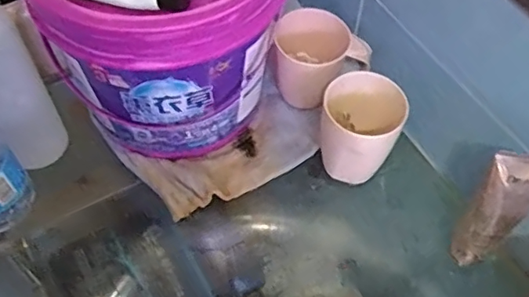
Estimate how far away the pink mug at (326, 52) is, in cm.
59.2
